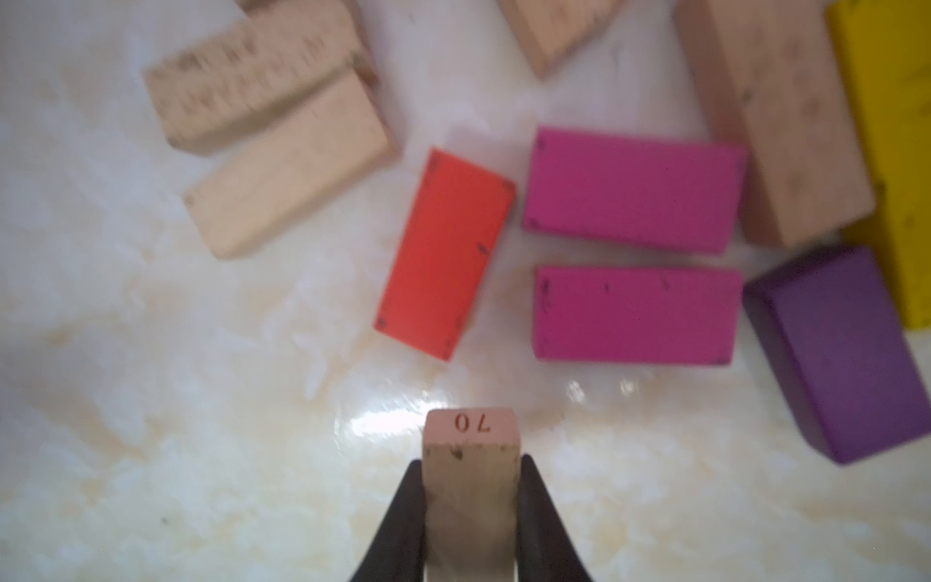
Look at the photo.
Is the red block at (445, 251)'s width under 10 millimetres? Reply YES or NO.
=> NO.
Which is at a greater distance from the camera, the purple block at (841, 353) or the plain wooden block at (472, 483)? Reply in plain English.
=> It would be the purple block.
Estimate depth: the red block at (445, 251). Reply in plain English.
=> Roughly 107 millimetres from the viewpoint.
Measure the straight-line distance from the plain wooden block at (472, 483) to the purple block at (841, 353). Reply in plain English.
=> It's about 116 millimetres.
